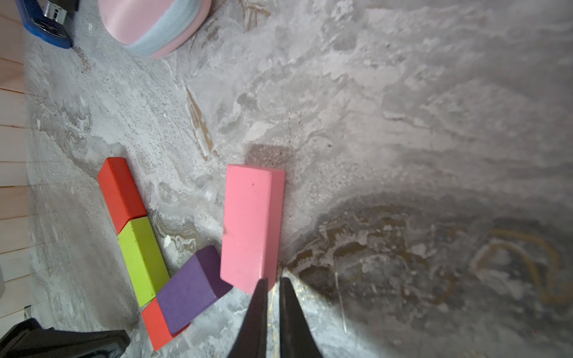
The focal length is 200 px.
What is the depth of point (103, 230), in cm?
22.7
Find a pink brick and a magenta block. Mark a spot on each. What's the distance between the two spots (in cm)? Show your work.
Pink brick: at (255, 185), depth ≈ 9.8 cm
Magenta block: at (195, 287), depth ≈ 12.5 cm
Offset in the image plane ≈ 7.2 cm
Depth offset = 12.5 − 9.8 = 2.7 cm
Distance = √(offset in the image plane² + depth offset²) = √(7.2² + 2.7²) = 7.7 cm
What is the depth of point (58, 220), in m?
0.309
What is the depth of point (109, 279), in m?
0.224
